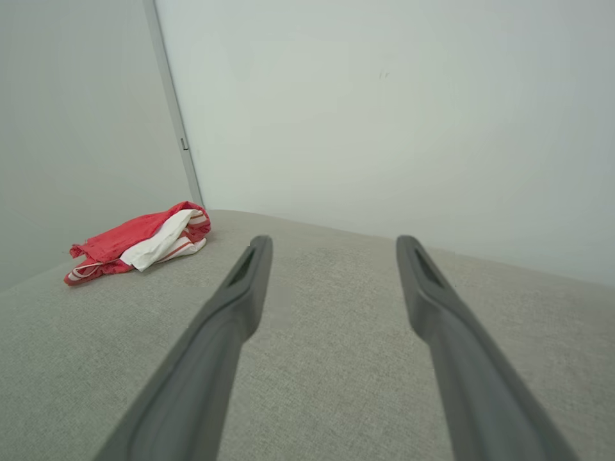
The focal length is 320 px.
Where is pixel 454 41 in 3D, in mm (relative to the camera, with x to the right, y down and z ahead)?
(242, -313, 488)

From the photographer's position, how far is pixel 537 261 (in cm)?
52.9

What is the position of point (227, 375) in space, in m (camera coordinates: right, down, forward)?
(-0.018, 0.033, 0.073)

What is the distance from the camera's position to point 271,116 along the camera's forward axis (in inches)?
30.35

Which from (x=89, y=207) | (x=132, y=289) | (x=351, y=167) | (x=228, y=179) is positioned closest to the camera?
(x=132, y=289)

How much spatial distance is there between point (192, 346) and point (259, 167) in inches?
32.38

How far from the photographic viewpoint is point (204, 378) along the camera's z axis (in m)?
0.067

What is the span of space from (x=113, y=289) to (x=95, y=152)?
21.84 inches

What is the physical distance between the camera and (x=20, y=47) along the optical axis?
658 millimetres

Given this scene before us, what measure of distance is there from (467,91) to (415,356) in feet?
1.486

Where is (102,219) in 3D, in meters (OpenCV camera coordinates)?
(-0.540, -0.030, 0.854)

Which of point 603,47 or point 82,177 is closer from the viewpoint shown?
point 603,47

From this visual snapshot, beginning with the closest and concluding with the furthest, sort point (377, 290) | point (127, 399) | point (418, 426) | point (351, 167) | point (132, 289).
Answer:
1. point (418, 426)
2. point (127, 399)
3. point (377, 290)
4. point (132, 289)
5. point (351, 167)

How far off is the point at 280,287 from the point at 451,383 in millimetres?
323

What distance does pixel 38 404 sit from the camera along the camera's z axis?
279mm

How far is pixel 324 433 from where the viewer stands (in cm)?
22.0

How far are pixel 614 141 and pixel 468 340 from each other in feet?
1.836

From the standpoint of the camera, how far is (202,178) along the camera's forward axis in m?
1.040

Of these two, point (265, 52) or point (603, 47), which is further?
point (265, 52)

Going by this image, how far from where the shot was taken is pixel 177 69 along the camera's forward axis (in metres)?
0.908

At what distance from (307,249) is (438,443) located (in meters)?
0.306

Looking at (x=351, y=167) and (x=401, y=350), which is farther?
(x=351, y=167)

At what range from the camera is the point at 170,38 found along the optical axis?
877 millimetres
